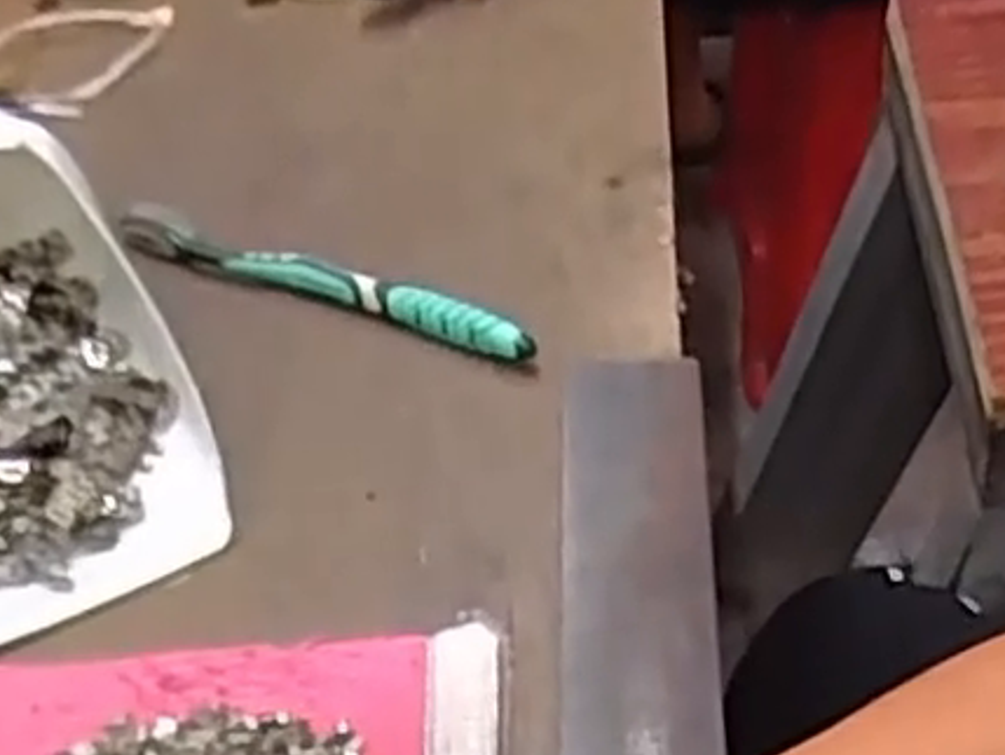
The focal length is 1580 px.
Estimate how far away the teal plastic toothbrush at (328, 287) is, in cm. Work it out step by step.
Opposite edges: (119, 219), (536, 348)
Actual span across the line of sight ≈ 16.6 cm
Span in pixels = √((536 - 119)² + (348 - 219)²) = 436 px
Depth = focal length × actual span / span in pixels = 1580 × 16.6 / 436 = 60.2 cm
